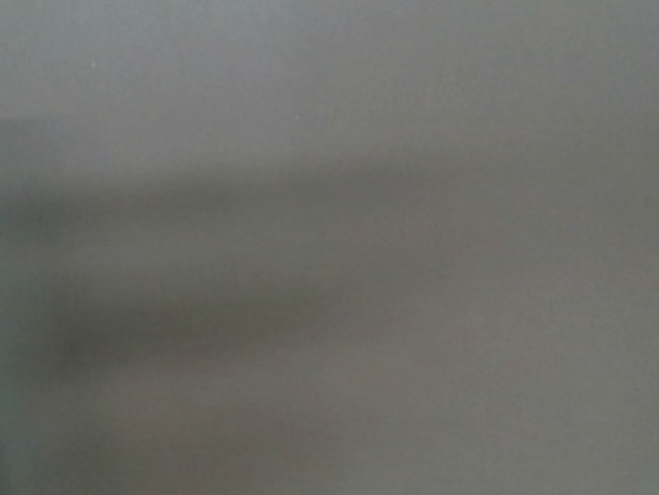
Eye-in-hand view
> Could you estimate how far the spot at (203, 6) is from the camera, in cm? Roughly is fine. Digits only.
50
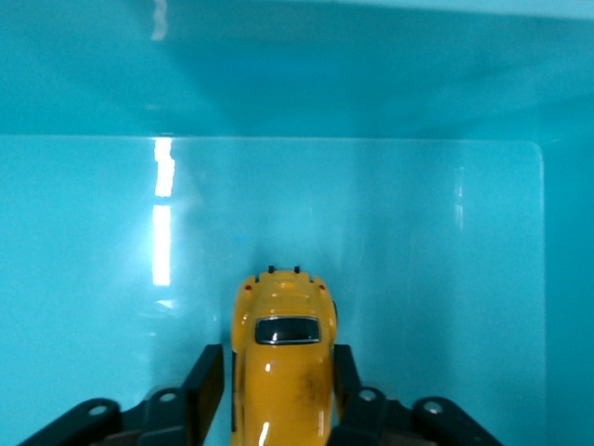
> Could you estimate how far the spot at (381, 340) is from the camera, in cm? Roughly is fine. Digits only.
18
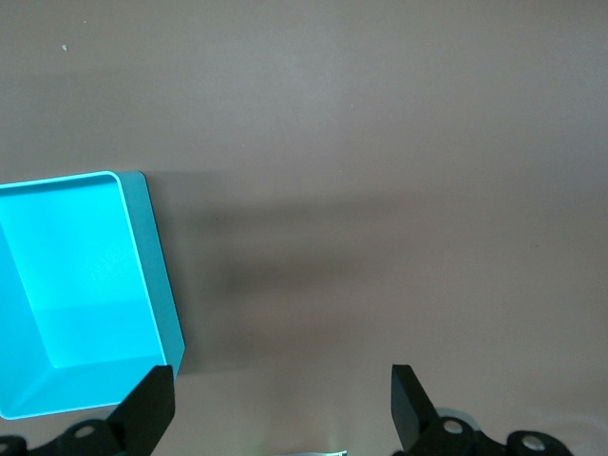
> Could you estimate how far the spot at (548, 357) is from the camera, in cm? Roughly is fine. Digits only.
65
